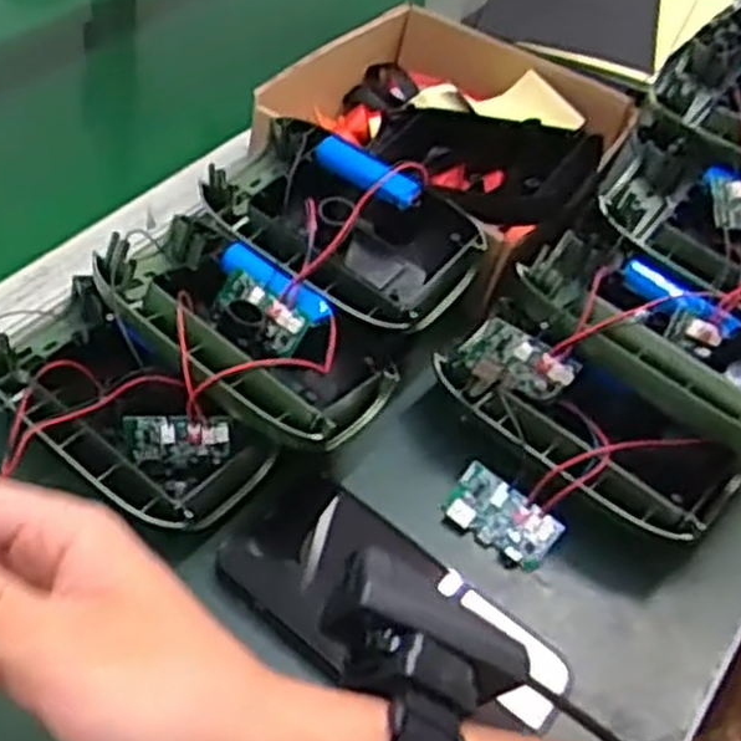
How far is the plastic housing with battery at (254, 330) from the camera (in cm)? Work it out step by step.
Opposite edges: (108, 240), (372, 422)
True size: about 16.8 cm
Size in the image = sqrt((372 - 108)^2 + (422 - 240)^2) = 321 px
Focal length: about 970 px
Depth = focal length * true size / size in the image = 970 * 16.8 / 321 = 50.8 cm
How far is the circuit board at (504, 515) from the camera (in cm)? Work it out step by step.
Opposite edges: (454, 486), (547, 555)
True size: about 5.9 cm
Size in the image = sqrt((547 - 454)^2 + (555 - 486)^2) = 116 px
Depth = focal length * true size / size in the image = 970 * 5.9 / 116 = 49.3 cm
